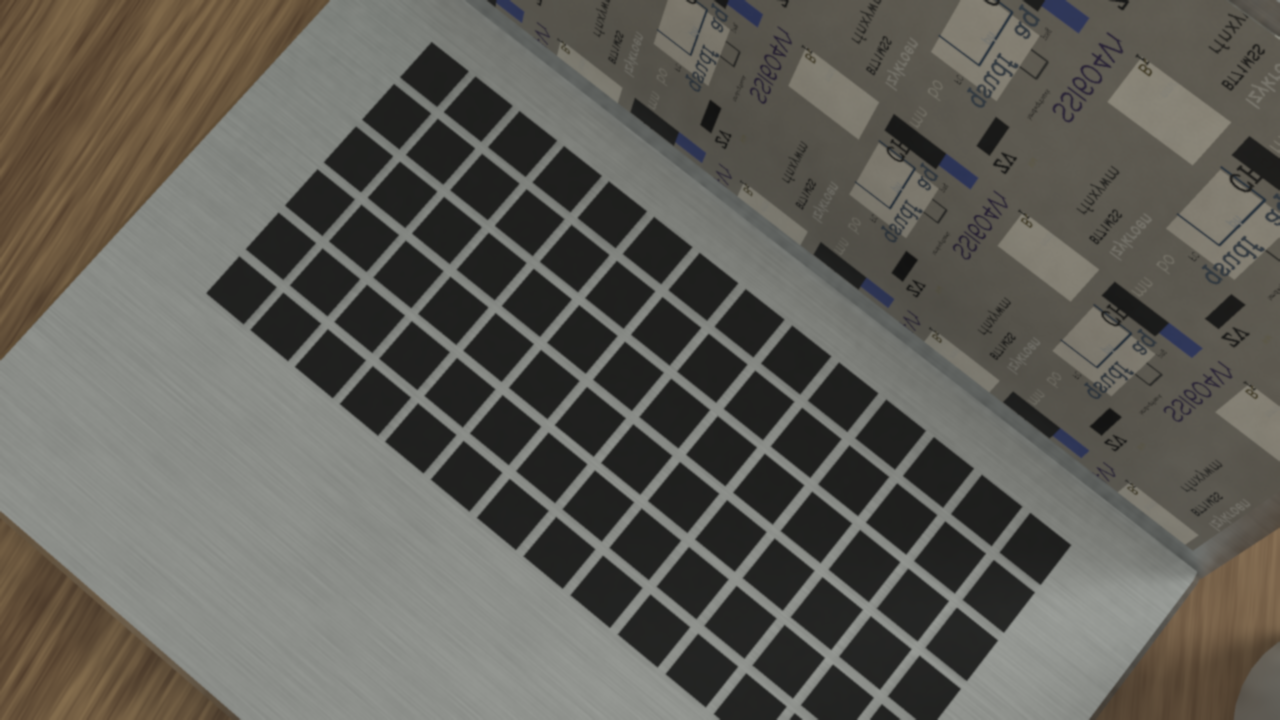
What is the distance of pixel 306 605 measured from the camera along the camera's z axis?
21.74 inches

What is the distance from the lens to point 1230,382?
481 millimetres

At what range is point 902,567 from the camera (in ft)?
1.822

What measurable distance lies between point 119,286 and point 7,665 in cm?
12.4

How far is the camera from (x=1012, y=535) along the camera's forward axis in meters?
0.557

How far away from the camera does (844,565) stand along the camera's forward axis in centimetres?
55.4

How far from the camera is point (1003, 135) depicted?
1.539 feet

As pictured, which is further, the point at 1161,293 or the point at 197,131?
the point at 197,131

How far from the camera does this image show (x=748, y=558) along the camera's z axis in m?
0.556

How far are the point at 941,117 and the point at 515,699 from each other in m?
0.218

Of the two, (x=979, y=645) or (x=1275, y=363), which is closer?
(x=1275, y=363)

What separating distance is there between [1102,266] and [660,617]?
0.567ft

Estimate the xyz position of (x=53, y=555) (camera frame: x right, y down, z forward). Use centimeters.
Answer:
(-18.3, 6.1, 55.5)

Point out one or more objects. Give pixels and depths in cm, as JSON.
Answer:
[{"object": "laptop", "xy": [679, 361], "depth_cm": 56.9}]

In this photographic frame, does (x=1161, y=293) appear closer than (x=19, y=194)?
Yes

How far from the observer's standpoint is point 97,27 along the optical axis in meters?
0.605

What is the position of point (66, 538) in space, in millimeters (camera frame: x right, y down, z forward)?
(-179, 56, 556)

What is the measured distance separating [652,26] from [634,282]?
0.084 m
